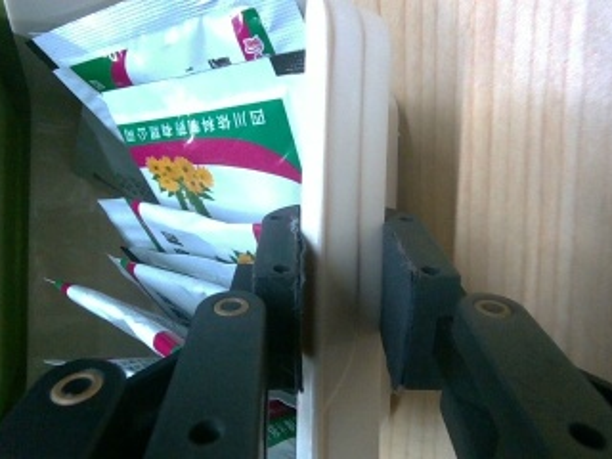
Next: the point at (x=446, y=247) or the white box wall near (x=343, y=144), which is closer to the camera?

The white box wall near (x=343, y=144) is closest.

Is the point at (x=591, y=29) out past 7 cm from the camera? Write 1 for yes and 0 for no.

1

